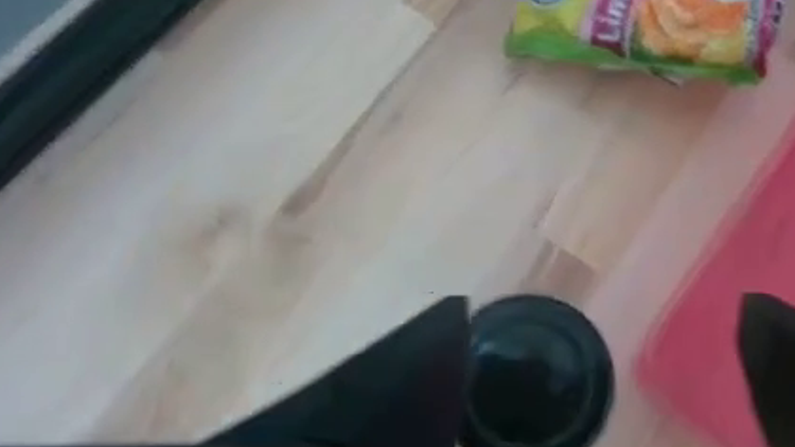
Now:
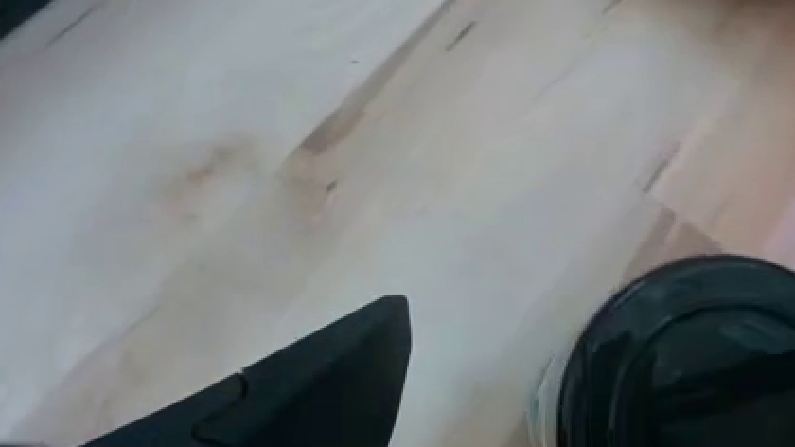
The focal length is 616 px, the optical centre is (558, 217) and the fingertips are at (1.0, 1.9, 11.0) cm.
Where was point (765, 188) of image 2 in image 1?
[620, 220]
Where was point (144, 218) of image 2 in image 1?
[170, 270]
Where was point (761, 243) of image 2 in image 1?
[618, 260]
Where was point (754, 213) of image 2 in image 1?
[611, 239]
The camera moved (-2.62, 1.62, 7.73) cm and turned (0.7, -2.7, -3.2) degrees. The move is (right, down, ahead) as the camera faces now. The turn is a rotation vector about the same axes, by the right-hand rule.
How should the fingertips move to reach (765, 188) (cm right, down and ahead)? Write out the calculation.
In image 1: (620, 220)
Lens distortion: small
With the camera's turn undone = (620, 220) rotated by (-0.7, 2.7, 3.2) degrees = (649, 232)
Parallax in x = 649 - 765 = -116 px
Pixels from centre = 649 - 558 = 91 px
Depth = (focal length * move right - pixels from centre * move ahead) / parallax = (616 * (-2.62) - 91 * 7.73) / (-116) = (-1613.92 - 703.43) / (-116) = -2317.35 / (-116) = 20.0 cm
Right of the camera = (x - centre x) * depth / focal length = (765 - 558) * 20.0 / 616 = 6.7 cm
Down from the camera = (y - centre y) * depth / focal length = (188 - 217) * 20.0 / 616 = -0.9 cm
From the fingertips = (right, down, depth) - fingertips = (6.7, -0.9, 20.0) - (1.0, 1.9, 11.0) = (5.7, -2.8, 9.0) cm
Would closing now pinch that exact spot? no
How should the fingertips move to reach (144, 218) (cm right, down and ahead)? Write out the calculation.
In image 1: (170, 270)
Lens distortion: small
With the camera's turn undone = (170, 270) rotated by (-0.7, 2.7, 3.2) degrees = (207, 256)
Parallax in x = 207 - 144 = 63 px
Pixels from centre = 207 - 558 = -351 px
Depth = (focal length * move right - pixels from centre * move ahead) / parallax = (616 * (-2.62) - (-351) * 7.73) / 63 = (-1613.92 - (-2713.23)) / 63 = 1099.31 / 63 = 17.4 cm
Right of the camera = (x - centre x) * depth / focal length = (144 - 558) * 17.4 / 616 = -11.7 cm
Down from the camera = (y - centre y) * depth / focal length = (218 - 217) * 17.4 / 616 = 0.0 cm
From the fingertips = (right, down, depth) - fingertips = (-11.7, 0.0, 17.4) - (1.0, 1.9, 11.0) = (-12.7, -1.9, 6.4) cm
Would closing now pinch that exact spot? no
